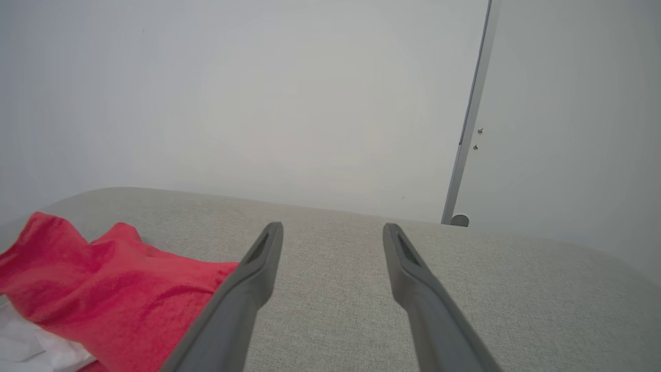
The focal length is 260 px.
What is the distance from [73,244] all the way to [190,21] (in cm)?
51.9

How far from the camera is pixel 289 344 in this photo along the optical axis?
22.7cm

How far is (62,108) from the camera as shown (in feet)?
2.255

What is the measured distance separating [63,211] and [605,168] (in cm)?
119.7

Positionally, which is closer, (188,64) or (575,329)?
(575,329)

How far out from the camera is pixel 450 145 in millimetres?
573

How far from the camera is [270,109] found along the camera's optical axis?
1.984 ft

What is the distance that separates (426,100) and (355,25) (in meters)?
0.210

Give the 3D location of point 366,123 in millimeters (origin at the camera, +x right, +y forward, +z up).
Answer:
(85, 582, 140)

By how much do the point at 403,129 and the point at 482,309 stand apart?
401 millimetres

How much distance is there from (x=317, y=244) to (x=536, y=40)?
0.628 meters

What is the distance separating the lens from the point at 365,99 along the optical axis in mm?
559

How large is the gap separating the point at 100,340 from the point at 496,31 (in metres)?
0.771

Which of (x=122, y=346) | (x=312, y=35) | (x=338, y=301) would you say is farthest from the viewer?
(x=312, y=35)

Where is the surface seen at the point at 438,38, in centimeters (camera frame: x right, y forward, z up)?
(21.3, 48.9, 28.6)

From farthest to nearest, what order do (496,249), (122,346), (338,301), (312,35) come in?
(312,35) → (496,249) → (338,301) → (122,346)

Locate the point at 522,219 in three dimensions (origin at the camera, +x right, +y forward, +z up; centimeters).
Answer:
(52.5, 68.0, -9.3)

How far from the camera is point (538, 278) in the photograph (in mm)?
304

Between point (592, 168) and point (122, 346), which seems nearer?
point (122, 346)

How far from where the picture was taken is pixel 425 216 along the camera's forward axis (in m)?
0.649

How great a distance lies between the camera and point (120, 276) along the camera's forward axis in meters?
0.215

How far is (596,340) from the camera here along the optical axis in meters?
0.230

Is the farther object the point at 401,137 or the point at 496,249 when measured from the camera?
the point at 401,137
